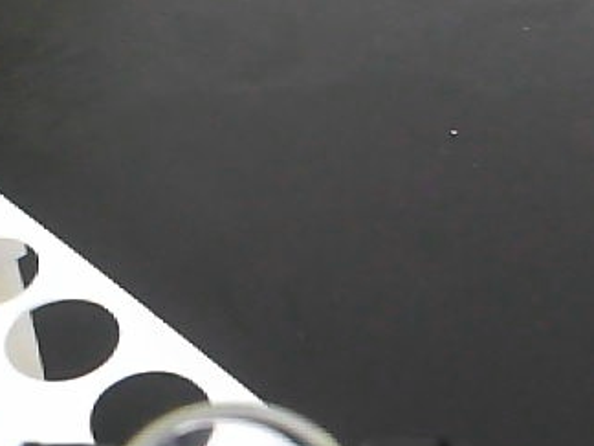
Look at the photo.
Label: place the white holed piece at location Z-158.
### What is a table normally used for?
A table is normally used to hold things up on a flat surface.

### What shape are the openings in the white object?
Round holes

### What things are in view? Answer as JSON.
["black surface", "white object with round holes", "curved pale rim"]

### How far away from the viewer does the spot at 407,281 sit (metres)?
0.349 metres

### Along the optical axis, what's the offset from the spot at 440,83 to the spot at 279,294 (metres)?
-0.115 metres

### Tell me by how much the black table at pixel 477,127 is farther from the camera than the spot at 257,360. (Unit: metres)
0.114 metres

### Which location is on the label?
The label gives the location as Z-158.

